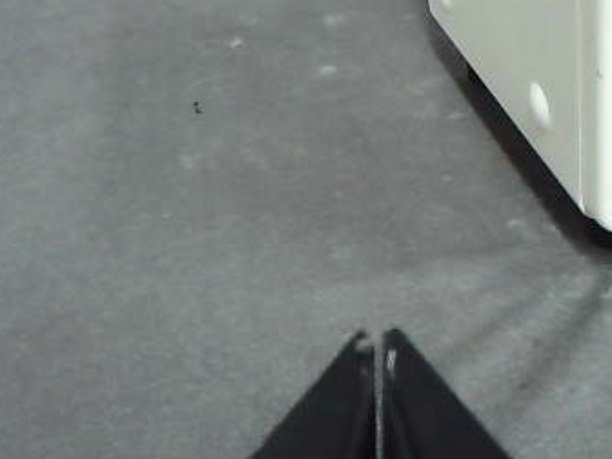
point [159, 163] camera depth - 427 mm.
3D distance between point [159, 163] and point [19, 235] - 74 mm.
point [263, 117] z distance from camera - 447 mm.
point [490, 456] depth from viewpoint - 84 mm.
